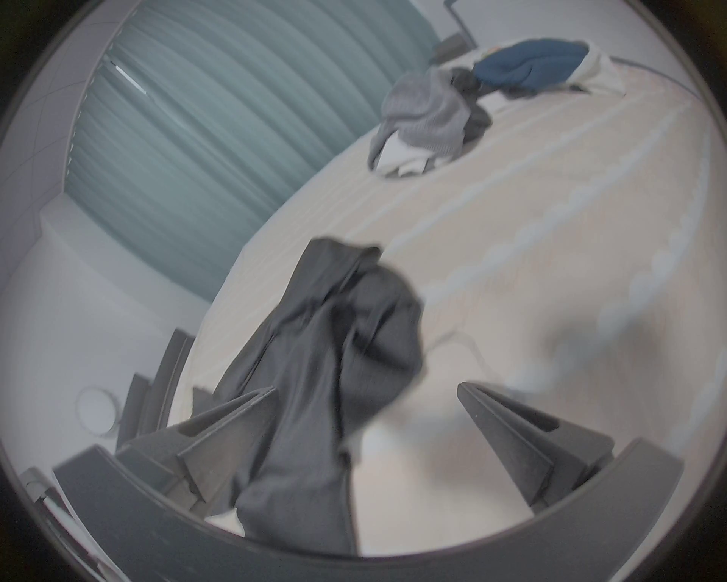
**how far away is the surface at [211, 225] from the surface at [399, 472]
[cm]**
199.7

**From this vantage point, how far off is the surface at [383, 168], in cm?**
26.1

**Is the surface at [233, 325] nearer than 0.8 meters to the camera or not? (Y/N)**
Y

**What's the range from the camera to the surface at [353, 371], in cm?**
13.2

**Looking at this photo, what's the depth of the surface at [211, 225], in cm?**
140.1

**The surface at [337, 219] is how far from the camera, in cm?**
32.4

